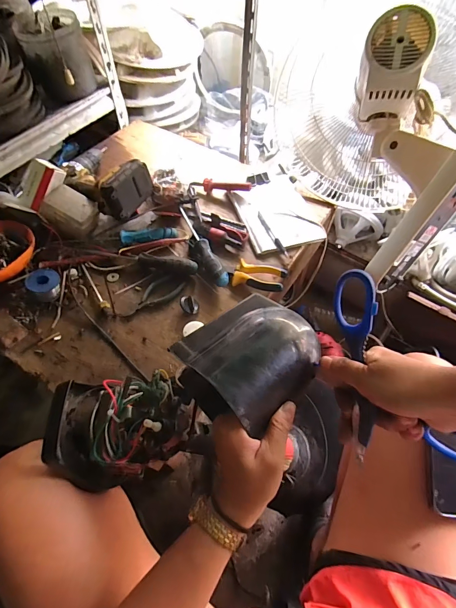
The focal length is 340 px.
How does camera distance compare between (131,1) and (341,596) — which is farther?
(131,1)

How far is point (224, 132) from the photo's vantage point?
3.586 feet

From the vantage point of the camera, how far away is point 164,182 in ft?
2.41

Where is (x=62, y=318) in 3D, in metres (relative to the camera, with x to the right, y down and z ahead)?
(-0.291, 0.025, 0.601)

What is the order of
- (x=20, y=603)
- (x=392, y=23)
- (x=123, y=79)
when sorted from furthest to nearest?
(x=123, y=79), (x=392, y=23), (x=20, y=603)

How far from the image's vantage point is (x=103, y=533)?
1.202 feet

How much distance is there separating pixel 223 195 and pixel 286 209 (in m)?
0.15

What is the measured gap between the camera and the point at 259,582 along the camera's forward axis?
2.151ft

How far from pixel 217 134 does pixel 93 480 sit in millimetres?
1042

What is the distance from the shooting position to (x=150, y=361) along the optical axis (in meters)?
0.56

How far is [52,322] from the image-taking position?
596 millimetres

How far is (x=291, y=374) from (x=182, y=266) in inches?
14.35

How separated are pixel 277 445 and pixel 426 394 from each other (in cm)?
12.9

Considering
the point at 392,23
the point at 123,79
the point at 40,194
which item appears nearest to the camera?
the point at 392,23

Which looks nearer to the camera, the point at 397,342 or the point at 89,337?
the point at 89,337

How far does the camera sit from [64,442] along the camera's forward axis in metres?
0.36

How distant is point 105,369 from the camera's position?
1.822 ft

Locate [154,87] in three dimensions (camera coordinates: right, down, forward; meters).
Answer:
(-0.209, -0.615, 0.973)

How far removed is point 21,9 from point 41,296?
0.69 meters

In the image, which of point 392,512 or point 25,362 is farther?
point 25,362

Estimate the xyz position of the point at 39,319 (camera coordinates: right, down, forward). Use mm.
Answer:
(-330, 26, 600)

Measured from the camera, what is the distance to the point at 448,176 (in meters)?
0.53

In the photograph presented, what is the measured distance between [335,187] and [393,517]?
66.4 cm
